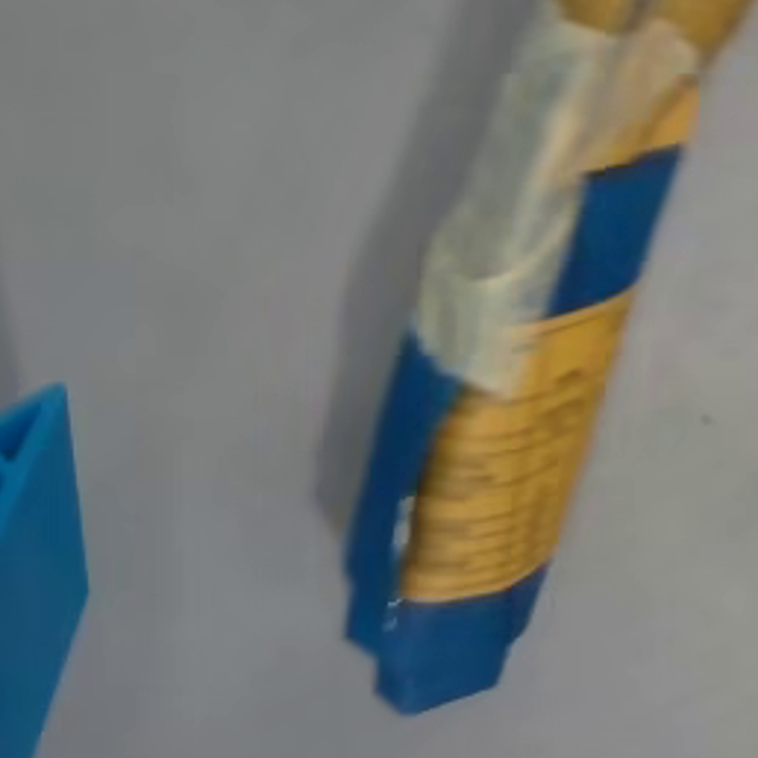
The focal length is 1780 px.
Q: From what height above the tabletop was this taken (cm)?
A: The camera is 27.9 cm above the tabletop.
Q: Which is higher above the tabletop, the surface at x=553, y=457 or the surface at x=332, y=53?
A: The one that's higher is the surface at x=553, y=457.
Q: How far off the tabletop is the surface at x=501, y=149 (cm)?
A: Relative to the tabletop, the height of the surface at x=501, y=149 is 2.6 cm.
